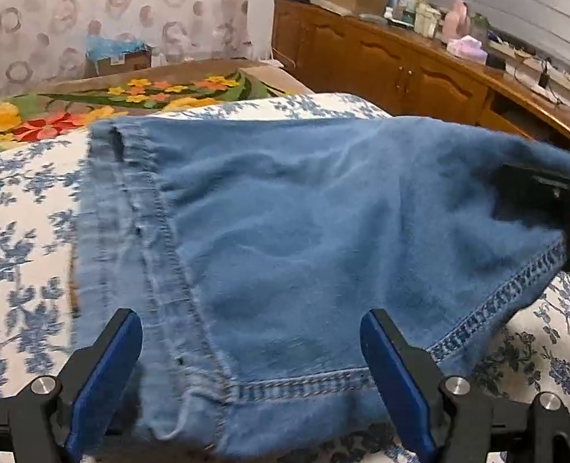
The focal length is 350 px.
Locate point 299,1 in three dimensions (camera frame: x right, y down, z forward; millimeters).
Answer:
(117, -1344, 1766)

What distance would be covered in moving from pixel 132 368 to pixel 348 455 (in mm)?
119

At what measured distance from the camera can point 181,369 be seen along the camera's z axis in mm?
107

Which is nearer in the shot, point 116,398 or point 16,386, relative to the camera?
point 116,398

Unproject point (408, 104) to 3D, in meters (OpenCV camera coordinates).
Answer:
(0.543, -0.544, 1.408)

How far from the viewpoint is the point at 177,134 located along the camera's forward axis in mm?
198

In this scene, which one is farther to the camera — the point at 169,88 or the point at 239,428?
the point at 169,88

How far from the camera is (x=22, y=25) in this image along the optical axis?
1.207 metres

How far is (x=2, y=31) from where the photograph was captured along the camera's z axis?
45.40 inches

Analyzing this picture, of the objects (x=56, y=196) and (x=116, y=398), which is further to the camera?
(x=56, y=196)

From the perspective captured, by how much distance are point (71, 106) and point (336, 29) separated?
131.8 cm

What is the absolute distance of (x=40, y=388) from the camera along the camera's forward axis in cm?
6.2

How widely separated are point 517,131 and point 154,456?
52.76 inches

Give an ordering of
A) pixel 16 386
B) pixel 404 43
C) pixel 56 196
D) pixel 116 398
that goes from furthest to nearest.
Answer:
pixel 404 43, pixel 56 196, pixel 16 386, pixel 116 398

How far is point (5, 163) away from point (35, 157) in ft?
0.119

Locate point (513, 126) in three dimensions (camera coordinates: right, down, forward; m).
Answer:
(0.828, -0.368, 1.038)

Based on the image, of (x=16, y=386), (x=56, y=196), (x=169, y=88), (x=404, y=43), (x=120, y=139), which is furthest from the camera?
(x=404, y=43)

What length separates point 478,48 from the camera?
1174mm

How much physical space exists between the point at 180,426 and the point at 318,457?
0.090 metres

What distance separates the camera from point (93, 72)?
58.43 inches

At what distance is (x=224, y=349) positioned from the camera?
4.58 inches

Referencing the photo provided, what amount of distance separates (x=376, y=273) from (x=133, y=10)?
2.014 m

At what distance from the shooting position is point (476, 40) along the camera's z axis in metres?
1.173
